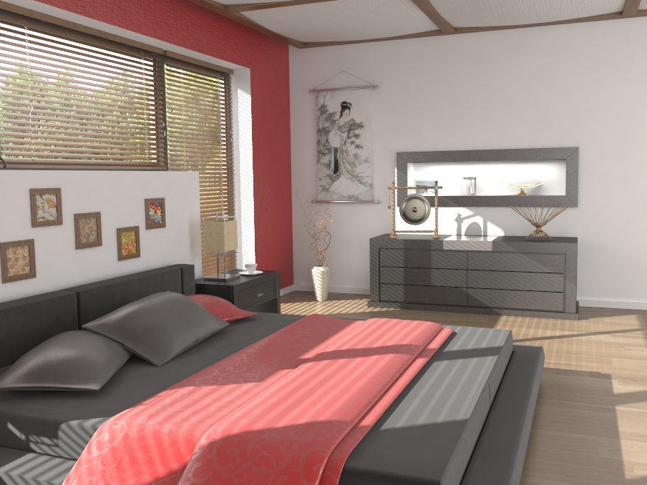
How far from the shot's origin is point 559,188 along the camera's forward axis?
5657mm

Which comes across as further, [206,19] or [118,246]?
[206,19]

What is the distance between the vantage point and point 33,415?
231 centimetres

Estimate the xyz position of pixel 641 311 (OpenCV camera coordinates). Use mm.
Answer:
(2634, 572, 5198)

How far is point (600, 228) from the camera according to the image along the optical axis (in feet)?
17.5

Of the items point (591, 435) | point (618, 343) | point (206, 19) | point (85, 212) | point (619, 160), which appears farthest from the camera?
point (619, 160)

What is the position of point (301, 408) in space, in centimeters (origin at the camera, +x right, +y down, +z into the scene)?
(-7, 56, 217)

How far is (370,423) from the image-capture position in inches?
82.7

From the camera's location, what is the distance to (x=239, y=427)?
202cm

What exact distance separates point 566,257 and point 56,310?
3.67 meters

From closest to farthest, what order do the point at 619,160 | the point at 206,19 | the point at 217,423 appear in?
the point at 217,423 → the point at 206,19 → the point at 619,160

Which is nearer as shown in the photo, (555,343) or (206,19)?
(555,343)

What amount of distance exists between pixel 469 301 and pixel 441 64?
2153 mm

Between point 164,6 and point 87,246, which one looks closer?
point 87,246

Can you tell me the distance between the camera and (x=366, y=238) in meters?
6.14

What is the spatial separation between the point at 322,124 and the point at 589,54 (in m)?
2.46

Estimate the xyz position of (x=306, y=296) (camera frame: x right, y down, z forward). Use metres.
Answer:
(-0.16, 0.52, 6.14)

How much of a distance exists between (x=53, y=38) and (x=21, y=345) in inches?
74.4

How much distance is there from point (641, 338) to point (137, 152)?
3.74 m

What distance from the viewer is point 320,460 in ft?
6.04

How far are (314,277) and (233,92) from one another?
1.82 metres

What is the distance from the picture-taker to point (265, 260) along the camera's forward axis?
5.91m

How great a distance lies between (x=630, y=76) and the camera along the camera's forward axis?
5126 millimetres
